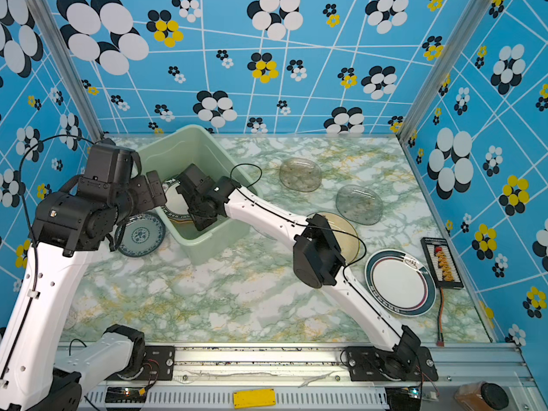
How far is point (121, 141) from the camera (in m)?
1.215
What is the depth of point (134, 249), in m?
0.936
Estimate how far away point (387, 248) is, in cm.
93.0
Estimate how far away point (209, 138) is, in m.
0.964
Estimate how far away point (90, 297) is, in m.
0.854
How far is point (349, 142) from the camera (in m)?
1.205
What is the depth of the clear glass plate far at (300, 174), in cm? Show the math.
Real size ≈ 15.3 cm
Endpoints: (278, 174), (322, 174)
Size in the image = 322 - 278 = 44 px
Focal length ≈ 320 px
Distance = focal length * real size / size in the image = 320 * 15.3 / 44 = 111.3 cm
